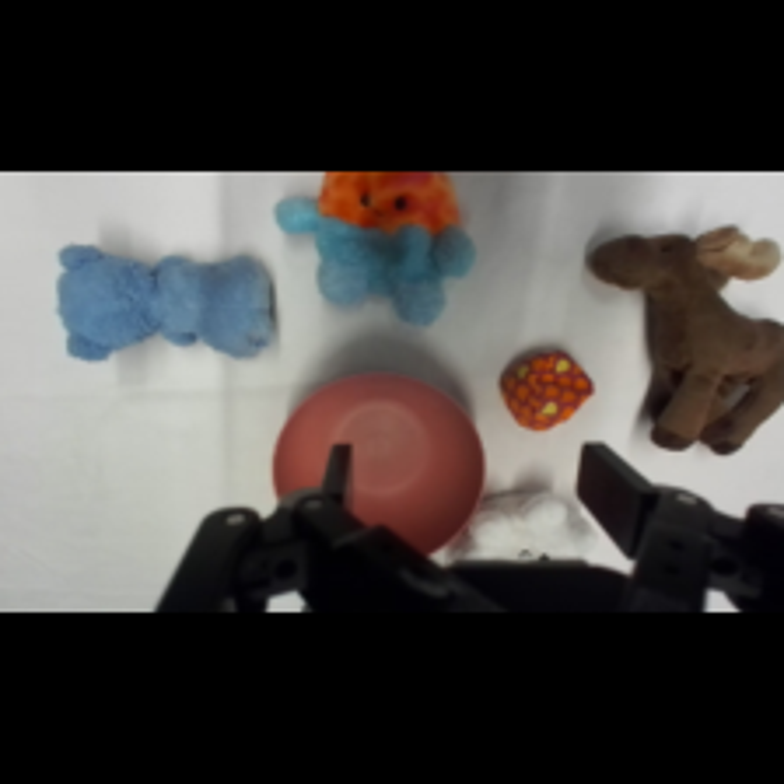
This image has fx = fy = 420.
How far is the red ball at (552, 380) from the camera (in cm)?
35.5
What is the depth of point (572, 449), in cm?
41.0
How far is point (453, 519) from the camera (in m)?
0.376
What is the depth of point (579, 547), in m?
0.375
